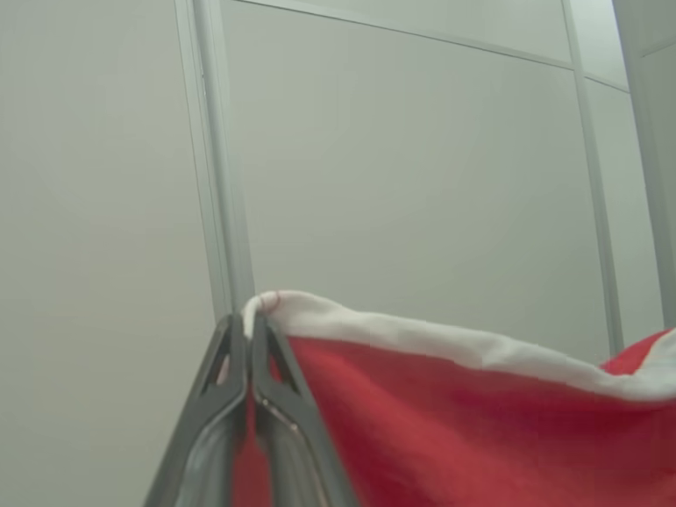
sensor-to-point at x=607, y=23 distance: 138.0 centimetres
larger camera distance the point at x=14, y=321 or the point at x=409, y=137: The point at x=409, y=137
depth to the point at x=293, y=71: 73.3 centimetres
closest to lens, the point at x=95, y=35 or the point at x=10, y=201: The point at x=10, y=201
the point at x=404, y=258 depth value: 82.2 centimetres
